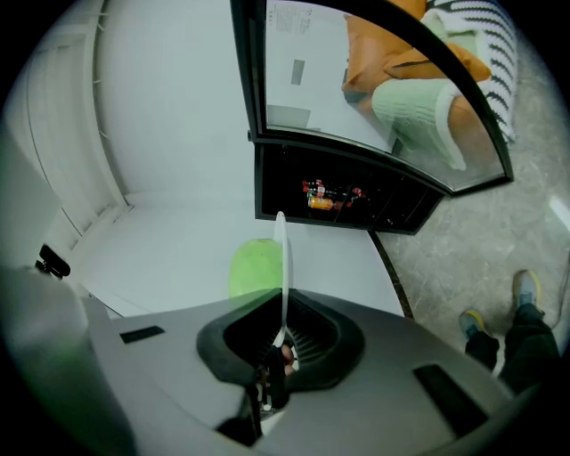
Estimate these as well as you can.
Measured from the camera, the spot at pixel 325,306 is 7 centimetres away.
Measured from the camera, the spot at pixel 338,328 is 5 centimetres away.
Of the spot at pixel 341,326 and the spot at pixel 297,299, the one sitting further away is the spot at pixel 297,299.
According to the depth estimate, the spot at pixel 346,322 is 5 centimetres from the camera.
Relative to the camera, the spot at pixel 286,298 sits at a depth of 10 centimetres.
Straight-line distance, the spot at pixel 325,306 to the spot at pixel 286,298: 3 centimetres.
